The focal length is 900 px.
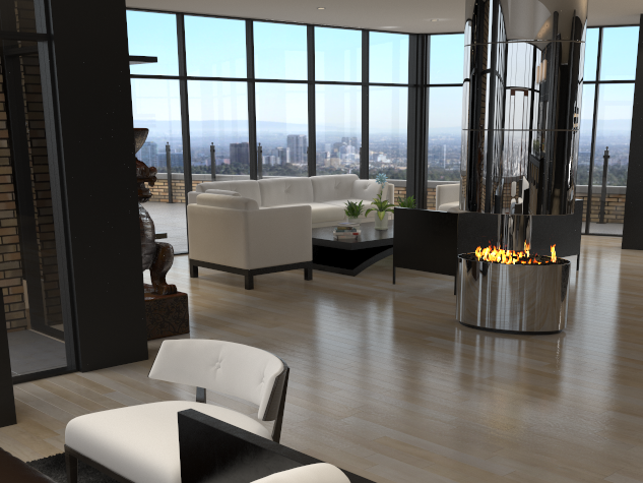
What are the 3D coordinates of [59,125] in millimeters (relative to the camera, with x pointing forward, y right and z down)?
(5565, -1564, -677)

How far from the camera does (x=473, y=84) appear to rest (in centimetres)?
671

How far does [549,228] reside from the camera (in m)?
9.14

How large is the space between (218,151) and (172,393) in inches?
248

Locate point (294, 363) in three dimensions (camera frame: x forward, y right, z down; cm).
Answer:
(593, -18, 81)

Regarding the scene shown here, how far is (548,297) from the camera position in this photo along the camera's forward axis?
6.61 m

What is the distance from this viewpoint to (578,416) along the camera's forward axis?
4.78 metres

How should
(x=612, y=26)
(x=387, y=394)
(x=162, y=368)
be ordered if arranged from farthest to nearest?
1. (x=612, y=26)
2. (x=387, y=394)
3. (x=162, y=368)

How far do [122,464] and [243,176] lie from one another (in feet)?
27.9

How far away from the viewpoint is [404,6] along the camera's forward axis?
10187mm

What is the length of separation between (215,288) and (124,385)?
3295mm

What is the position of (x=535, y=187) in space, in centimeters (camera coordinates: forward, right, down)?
(651, 154, -38)

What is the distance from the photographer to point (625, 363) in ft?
19.2

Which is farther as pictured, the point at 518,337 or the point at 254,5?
the point at 254,5

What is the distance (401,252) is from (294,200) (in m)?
3.16

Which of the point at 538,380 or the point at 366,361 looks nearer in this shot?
the point at 538,380

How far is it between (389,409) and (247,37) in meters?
7.41

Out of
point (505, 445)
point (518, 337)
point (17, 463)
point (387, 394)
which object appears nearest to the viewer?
point (17, 463)

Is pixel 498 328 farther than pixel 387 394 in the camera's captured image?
Yes

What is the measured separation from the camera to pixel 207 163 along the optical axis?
1117cm

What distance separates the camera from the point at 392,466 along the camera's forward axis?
13.4ft

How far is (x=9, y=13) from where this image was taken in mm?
5411

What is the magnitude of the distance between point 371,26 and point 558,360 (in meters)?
7.44
